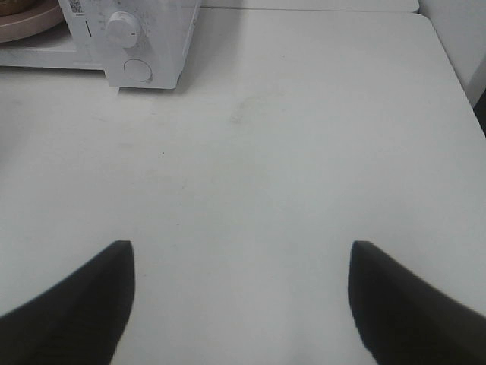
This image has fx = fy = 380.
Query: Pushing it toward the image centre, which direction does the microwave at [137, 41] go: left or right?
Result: right
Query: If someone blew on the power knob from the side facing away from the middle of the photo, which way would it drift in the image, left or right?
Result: right
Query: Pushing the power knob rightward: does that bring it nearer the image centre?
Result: yes
